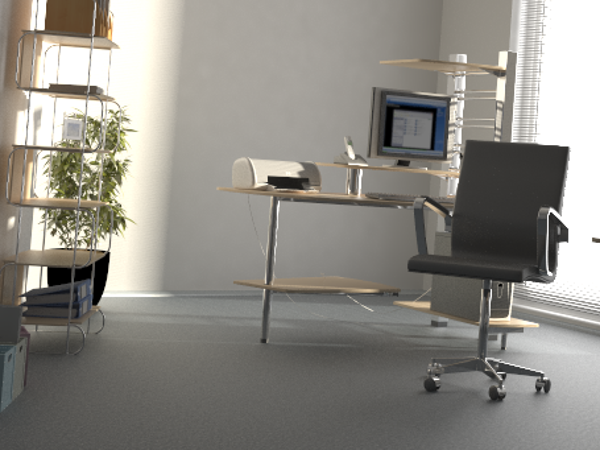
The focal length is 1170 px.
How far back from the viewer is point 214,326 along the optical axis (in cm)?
626

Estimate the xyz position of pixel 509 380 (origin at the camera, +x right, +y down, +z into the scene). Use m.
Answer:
(0.92, 0.68, 5.14)

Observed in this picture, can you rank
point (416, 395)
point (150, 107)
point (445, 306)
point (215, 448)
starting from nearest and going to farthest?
point (215, 448)
point (416, 395)
point (445, 306)
point (150, 107)

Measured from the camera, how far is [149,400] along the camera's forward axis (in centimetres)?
439

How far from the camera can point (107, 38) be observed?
526 cm

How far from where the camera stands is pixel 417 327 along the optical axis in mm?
6618

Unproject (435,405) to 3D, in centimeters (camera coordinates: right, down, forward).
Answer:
(52, 69, 454)

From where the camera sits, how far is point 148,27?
720 cm

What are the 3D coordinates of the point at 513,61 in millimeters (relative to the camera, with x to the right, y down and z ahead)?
(1153, -882, 6220)

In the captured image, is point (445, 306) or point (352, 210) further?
point (352, 210)

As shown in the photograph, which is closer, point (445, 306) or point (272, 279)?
point (272, 279)

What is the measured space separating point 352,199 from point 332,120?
7.87 ft

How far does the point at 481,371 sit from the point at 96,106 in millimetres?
3218

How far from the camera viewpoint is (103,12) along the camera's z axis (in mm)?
5522

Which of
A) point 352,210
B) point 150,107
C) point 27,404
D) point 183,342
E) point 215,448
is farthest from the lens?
point 352,210

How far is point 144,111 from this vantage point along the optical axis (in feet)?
23.8

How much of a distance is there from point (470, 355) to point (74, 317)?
1877mm

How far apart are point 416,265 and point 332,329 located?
171 cm

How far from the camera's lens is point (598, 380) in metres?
5.26

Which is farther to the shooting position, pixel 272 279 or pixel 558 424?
pixel 272 279

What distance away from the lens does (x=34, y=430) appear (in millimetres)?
3870

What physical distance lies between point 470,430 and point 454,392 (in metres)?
0.67

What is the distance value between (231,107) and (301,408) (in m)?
3.46
